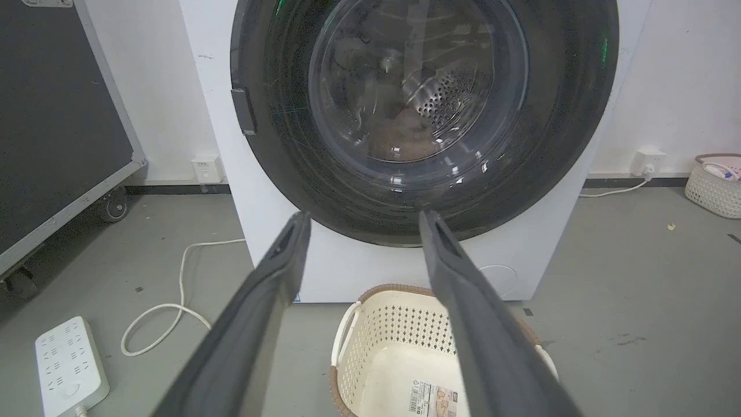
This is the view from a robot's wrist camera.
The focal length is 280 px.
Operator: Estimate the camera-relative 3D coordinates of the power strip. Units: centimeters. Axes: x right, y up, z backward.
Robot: (-57.5, -34.9, -50.7)
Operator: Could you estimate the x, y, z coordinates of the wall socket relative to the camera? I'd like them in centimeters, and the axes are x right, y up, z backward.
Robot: (105.4, 16.8, -101.9)
